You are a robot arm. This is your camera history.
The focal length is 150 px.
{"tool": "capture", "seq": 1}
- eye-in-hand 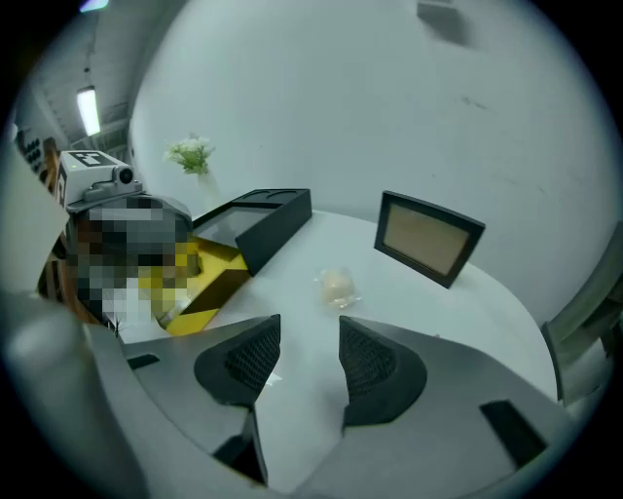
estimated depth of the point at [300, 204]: 345 mm.
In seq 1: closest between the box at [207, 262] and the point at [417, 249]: The point at [417, 249].
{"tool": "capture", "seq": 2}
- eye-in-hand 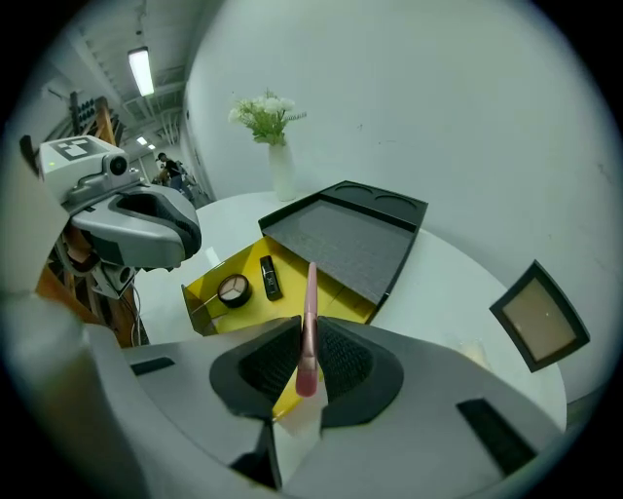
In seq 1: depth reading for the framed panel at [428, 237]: 180 mm.
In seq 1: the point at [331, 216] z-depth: 410 mm.
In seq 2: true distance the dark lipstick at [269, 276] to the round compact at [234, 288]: 57 mm.
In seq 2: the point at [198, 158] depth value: 2044 mm.
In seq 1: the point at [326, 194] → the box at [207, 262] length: 364 mm.
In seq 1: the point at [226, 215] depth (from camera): 333 mm.
